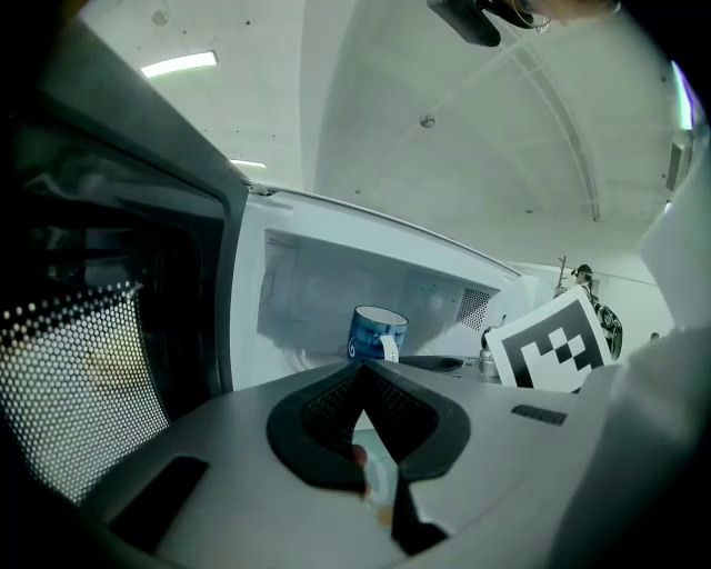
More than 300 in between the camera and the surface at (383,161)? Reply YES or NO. NO.
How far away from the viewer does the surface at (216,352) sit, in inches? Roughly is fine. 4 in.
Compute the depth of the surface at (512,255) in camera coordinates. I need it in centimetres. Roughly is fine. 468 cm.
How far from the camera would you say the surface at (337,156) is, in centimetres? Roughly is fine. 340 cm.
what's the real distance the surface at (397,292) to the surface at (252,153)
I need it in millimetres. 5522 mm.
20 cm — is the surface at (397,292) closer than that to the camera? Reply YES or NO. NO.
